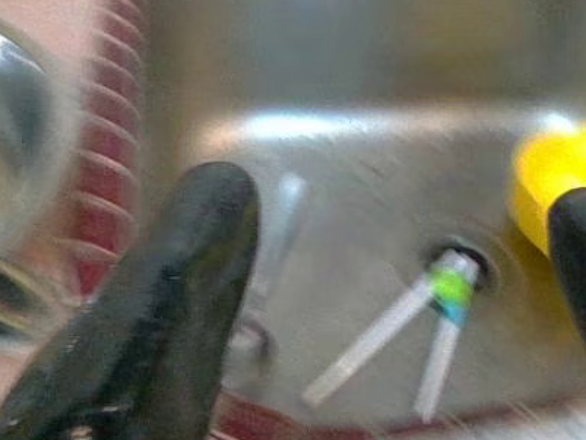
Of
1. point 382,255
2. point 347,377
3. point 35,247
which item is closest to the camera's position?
point 35,247

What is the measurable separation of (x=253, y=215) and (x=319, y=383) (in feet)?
0.798

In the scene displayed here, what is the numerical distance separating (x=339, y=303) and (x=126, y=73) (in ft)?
0.631

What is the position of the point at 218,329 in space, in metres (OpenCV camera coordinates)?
(-0.010, 0.016, 0.087)

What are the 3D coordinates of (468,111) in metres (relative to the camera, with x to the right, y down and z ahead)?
(0.145, -0.090, 0.467)

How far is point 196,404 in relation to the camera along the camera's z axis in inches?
3.12

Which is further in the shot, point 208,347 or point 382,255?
point 382,255

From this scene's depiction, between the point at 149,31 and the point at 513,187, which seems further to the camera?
the point at 513,187

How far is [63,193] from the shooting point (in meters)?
0.190

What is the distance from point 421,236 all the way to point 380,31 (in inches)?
5.87

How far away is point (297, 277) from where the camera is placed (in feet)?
1.235

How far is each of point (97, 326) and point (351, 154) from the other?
390 mm

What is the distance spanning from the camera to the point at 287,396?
31.7 cm

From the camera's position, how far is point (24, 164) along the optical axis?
0.644 ft

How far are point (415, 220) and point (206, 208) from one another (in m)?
0.340

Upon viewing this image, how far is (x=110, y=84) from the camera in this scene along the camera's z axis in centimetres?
23.2

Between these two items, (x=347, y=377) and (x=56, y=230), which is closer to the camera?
(x=56, y=230)

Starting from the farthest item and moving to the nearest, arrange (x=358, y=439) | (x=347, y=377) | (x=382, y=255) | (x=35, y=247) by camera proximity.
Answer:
(x=382, y=255)
(x=347, y=377)
(x=35, y=247)
(x=358, y=439)

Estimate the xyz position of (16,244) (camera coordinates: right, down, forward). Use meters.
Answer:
(-0.077, 0.007, 0.176)

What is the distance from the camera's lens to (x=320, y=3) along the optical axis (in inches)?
15.23

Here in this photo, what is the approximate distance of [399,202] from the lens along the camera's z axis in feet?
1.403

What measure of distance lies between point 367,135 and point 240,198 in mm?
367

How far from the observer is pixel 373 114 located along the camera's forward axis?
0.453 m
